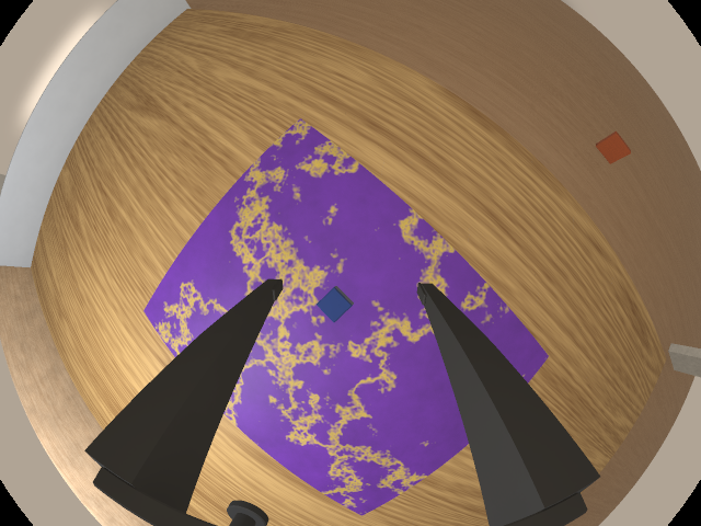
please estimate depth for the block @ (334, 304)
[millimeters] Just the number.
308

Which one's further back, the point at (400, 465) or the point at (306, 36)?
point at (306, 36)

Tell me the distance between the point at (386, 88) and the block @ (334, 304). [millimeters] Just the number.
353

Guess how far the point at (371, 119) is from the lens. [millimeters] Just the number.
353

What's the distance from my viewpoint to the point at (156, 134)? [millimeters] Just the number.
385

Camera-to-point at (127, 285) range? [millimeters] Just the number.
368

